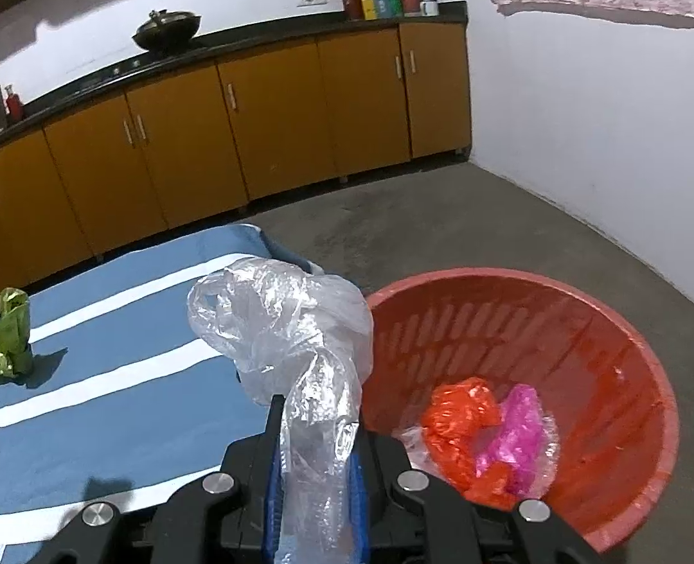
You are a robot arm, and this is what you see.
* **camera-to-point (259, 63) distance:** 1.38 meters.
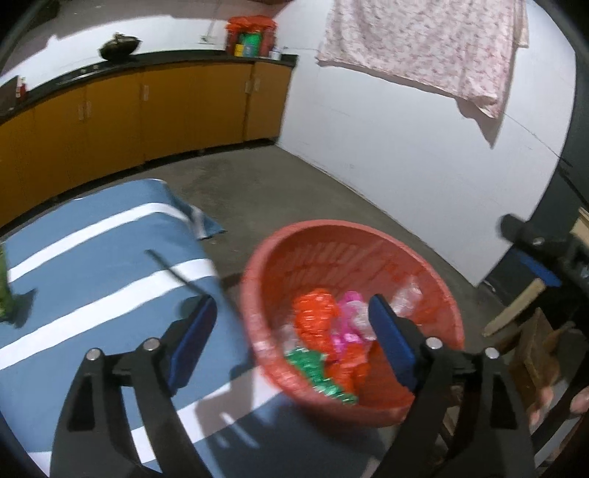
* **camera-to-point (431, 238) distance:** 1.18 meters.
